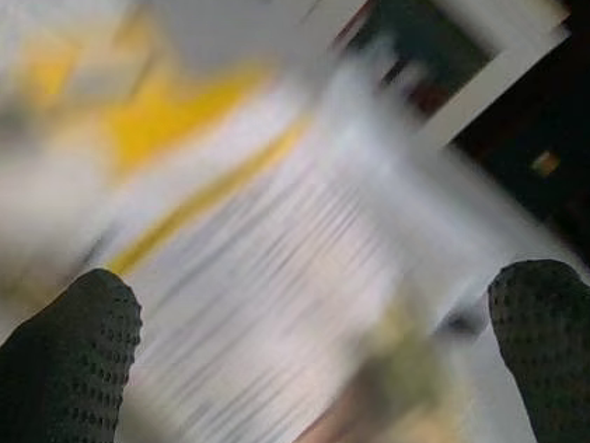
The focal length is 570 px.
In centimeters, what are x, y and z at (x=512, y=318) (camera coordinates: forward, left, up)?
(9.5, -3.6, -1.6)

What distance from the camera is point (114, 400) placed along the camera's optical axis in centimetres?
8.5

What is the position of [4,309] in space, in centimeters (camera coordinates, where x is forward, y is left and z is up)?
(13.8, 7.3, -2.2)

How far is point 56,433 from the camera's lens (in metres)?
0.064

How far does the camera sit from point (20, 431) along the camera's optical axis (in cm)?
6.0

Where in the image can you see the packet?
(198, 194)

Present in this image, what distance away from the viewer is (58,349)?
7.0 centimetres

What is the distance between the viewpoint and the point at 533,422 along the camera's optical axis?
88mm

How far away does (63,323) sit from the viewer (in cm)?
7.6

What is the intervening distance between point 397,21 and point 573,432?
38.54 inches

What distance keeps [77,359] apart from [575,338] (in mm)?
67

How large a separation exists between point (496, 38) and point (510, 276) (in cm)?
97.4

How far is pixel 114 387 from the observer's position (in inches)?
3.34

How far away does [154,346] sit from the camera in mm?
144
